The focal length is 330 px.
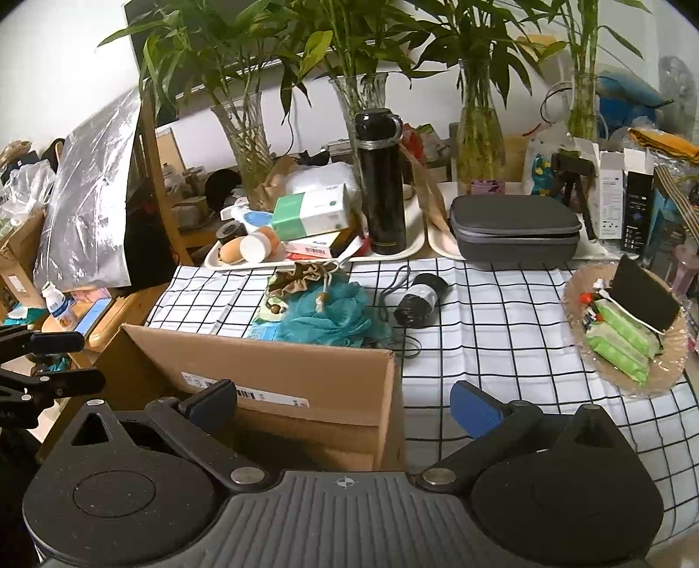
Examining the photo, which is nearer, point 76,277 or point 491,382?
point 491,382

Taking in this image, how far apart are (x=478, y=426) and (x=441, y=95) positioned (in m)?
1.107

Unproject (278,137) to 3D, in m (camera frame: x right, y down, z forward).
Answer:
(-0.260, -0.640, 1.125)

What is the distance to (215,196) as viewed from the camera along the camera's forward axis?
3.248ft

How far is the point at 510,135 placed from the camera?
2.254 feet

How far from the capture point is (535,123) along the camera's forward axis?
0.839 metres

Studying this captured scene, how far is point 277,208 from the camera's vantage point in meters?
0.581

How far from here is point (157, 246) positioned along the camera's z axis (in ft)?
2.498

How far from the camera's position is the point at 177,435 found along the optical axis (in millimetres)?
68

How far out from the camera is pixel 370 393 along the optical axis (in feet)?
0.706

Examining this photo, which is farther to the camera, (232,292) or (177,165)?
(177,165)

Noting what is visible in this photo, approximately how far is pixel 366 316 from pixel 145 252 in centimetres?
63.9

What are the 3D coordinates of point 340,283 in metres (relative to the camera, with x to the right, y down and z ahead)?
(-0.005, -0.024, 0.371)

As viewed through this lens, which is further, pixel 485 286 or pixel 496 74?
pixel 496 74

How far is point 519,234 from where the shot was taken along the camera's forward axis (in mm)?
414

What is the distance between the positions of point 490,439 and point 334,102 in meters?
1.198

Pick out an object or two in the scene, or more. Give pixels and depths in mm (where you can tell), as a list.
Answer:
- glossy black flask (380, 183): 477 mm
- fluffy teal mesh puff (331, 314)
- matt grey case (514, 227): 418 mm

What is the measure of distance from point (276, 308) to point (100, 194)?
0.639 metres
